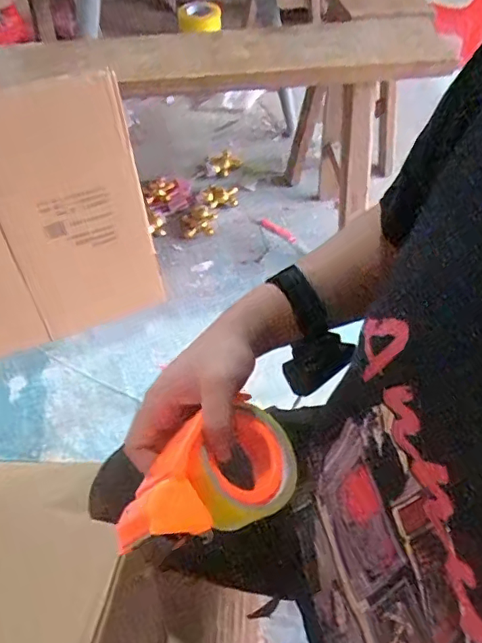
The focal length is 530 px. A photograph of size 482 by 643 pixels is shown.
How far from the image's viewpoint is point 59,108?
2.868 ft

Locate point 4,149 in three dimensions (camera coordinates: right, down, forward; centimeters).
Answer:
(-39.7, -28.9, 88.2)

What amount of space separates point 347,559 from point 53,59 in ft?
3.058

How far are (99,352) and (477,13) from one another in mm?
1543

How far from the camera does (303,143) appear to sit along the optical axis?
142.9cm

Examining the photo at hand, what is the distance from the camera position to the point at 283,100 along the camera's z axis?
54.72 inches

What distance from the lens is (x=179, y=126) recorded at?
61.10 inches

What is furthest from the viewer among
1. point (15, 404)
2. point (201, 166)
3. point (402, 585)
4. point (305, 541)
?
point (201, 166)

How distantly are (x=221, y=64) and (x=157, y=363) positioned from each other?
1.916 feet

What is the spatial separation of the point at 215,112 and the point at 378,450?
59.81 inches

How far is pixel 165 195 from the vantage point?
4.600 ft

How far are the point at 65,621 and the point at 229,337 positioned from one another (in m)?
0.268

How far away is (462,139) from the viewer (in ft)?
1.220

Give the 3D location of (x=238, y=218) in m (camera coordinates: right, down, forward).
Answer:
(-0.007, -0.272, 1.392)

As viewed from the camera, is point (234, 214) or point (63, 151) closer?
point (63, 151)

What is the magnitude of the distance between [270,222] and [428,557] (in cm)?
118.9

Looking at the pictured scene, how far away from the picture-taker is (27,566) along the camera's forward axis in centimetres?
43.3

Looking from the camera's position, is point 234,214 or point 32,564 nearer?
point 32,564

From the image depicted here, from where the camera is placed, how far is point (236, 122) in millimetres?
1652

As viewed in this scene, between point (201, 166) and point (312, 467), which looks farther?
point (201, 166)

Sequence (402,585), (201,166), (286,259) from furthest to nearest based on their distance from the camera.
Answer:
1. (201,166)
2. (286,259)
3. (402,585)

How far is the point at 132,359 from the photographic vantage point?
1.110 meters

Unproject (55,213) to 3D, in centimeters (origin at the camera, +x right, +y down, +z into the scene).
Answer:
(-35.6, -20.5, 100.6)
